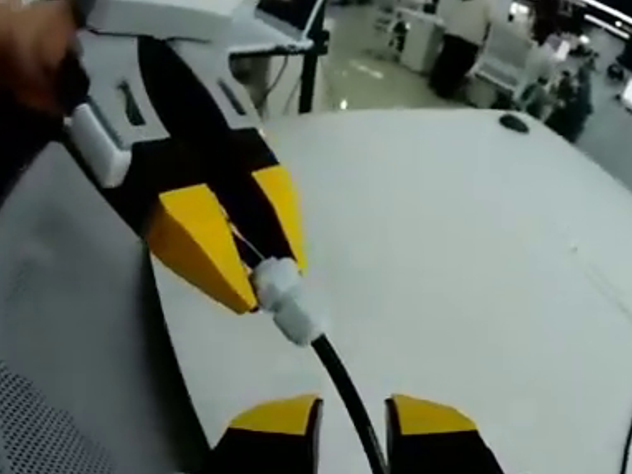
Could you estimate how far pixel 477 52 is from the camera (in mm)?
2657

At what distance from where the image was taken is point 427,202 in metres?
0.511

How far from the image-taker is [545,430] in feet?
0.838

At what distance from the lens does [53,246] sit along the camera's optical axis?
23.2cm

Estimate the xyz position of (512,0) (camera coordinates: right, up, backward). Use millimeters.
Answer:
(2867, 3545, -3726)

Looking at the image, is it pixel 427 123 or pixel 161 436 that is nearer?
pixel 161 436

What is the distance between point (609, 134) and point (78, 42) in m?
1.315

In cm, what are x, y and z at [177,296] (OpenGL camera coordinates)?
(-13.9, -6.0, -32.9)

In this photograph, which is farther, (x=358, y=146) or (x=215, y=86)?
(x=358, y=146)

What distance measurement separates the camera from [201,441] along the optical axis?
24.0 centimetres

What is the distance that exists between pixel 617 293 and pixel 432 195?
370mm

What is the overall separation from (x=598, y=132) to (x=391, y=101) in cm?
225.9

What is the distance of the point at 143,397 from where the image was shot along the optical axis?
0.811 feet

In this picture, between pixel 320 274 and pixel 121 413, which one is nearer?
pixel 121 413

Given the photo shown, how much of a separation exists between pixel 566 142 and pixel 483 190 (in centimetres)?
67.0

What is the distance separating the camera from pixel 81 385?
20.3 cm

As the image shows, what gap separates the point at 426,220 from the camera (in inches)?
18.73
